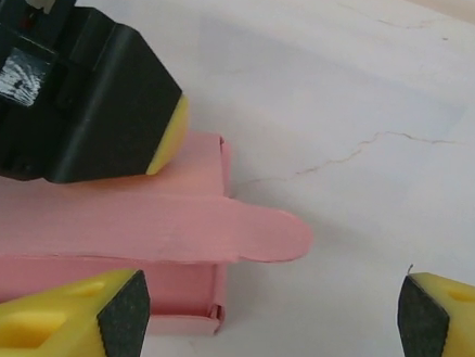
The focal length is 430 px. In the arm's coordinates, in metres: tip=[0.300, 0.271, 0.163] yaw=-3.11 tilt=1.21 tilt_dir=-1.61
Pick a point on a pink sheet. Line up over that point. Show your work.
Pink sheet: pixel (5, 240)
Where the gripper would land: below the image
Gap right in the image ≈ -0.082 m
Gap up in the image ≈ 0.032 m
Image right, in the arm's axes = (cos(yaw), sin(yaw)) = (cos(-3.11), sin(-3.11)) = (-1.000, -0.032)
Image up, in the arm's axes = (-sin(yaw), cos(yaw)) = (0.032, -1.000)
Move = gap right * image right + gap up * image up = -0.082 * (-1.000, -0.032) + 0.032 * (0.032, -1.000) = (0.083, -0.029) m
New position = tip + move = (0.300, 0.271) + (0.083, -0.029) = (0.383, 0.242) m
Length of the move = sqrt(0.083^2 + (-0.029)^2) = 0.088 m
Lined up before the move (within 0.02 m)? 0.088 >= 0.02, so no
